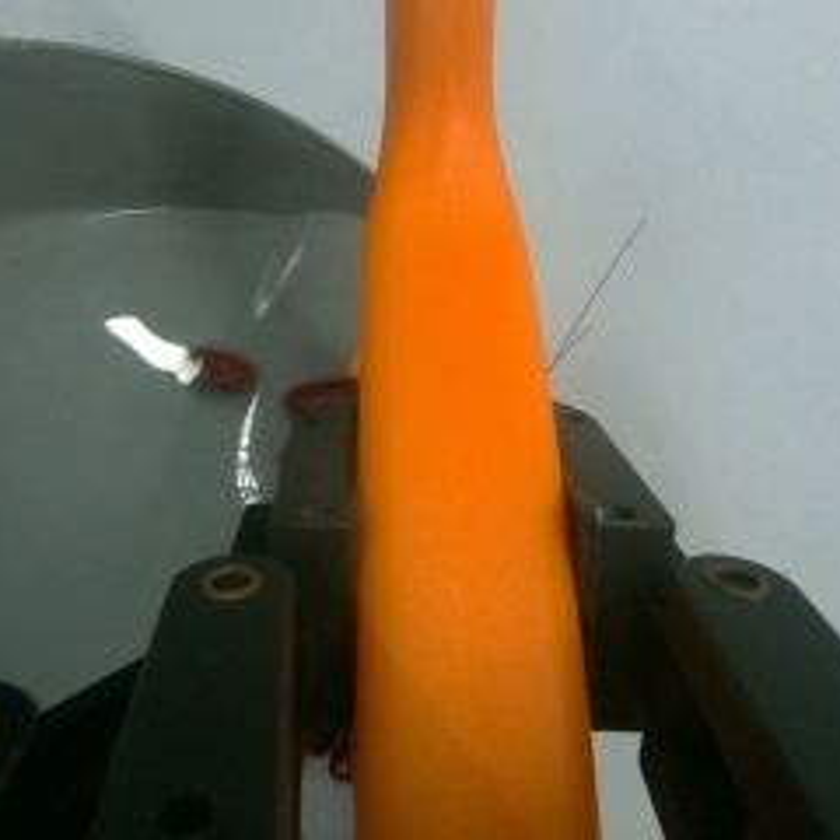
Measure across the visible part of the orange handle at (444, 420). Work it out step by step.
Actual span ~ 2.2 cm
Endpoints: (362, 420), (551, 420)
Apparent span = 551 - 362 = 189 px
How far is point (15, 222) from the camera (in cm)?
18.1
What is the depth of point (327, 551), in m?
0.08
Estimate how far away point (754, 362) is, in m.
0.17
